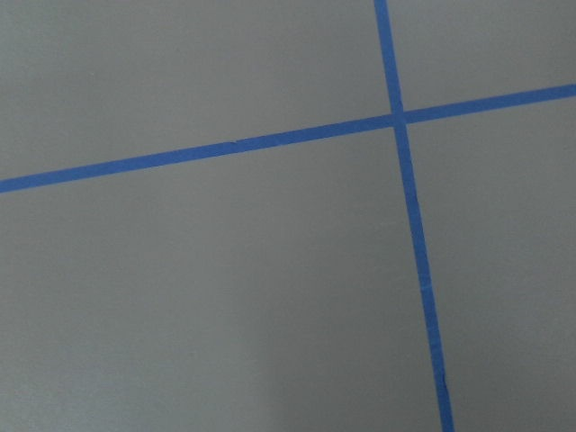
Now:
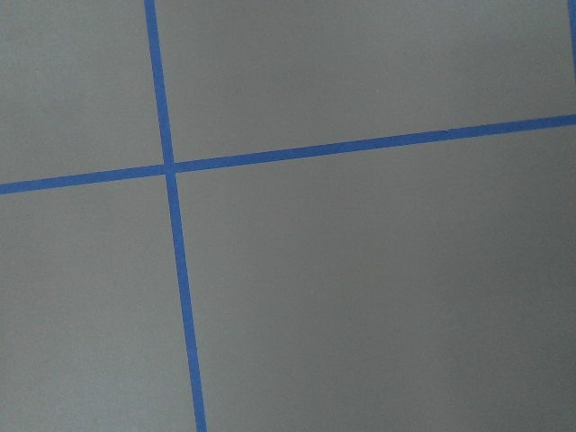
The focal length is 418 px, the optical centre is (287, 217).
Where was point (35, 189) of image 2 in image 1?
out of view
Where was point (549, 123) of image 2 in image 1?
[358, 128]
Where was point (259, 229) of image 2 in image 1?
[26, 269]
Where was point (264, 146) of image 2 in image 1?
[24, 169]
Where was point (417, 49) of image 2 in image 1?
[197, 45]
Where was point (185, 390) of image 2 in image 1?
out of view
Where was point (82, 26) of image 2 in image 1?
out of view
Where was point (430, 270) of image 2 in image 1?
[230, 306]
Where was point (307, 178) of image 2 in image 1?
[78, 205]
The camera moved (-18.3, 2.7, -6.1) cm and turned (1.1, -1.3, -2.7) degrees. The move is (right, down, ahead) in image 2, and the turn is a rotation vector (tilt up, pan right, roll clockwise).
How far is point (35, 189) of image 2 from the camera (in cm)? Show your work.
In image 1: out of view, so can't triangulate
Estimated depth ≈ 41.5 cm
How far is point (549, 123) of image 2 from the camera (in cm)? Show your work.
In image 1: (358, 128)
Lens distortion: small
Without the rotation = (358, 128) rotated by (-1.1, 1.3, 2.7) degrees = (371, 140)
Parallax in x = 371 - 549 = -178 px
Pixels from centre = 371 - 287 = 84 px
Depth = (focal length · move right - pixels from centre · move ahead) / parallax = (418 · (-18.3) - 84 · (-6.1)) / (-178) = (-7649.4 - (-512.4)) / (-178) = -7137 / (-178) = 40.1 cm
